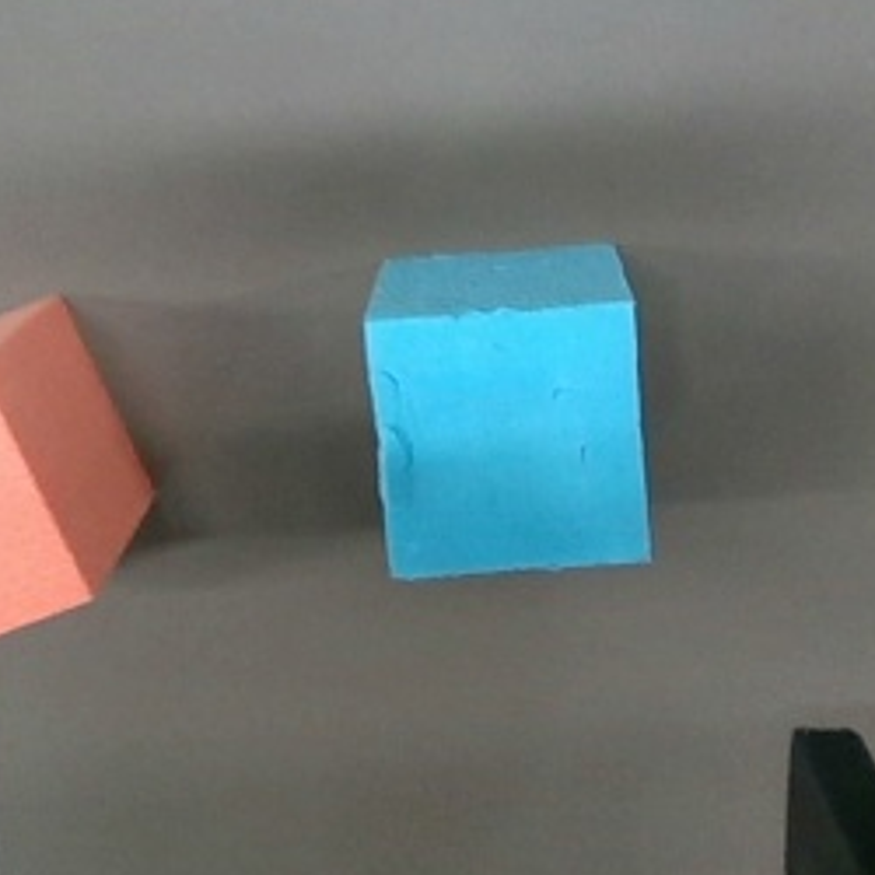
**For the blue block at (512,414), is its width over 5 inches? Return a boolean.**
False

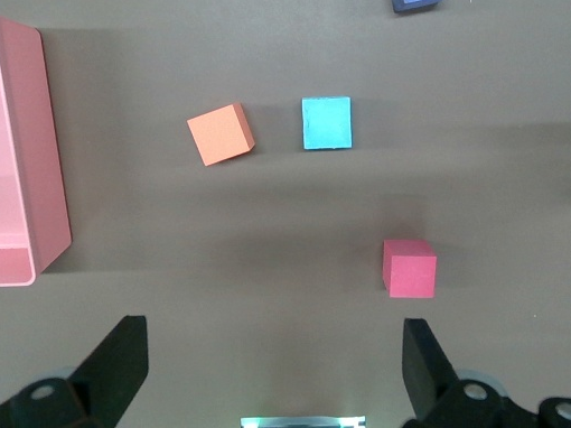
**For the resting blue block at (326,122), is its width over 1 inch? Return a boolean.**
True

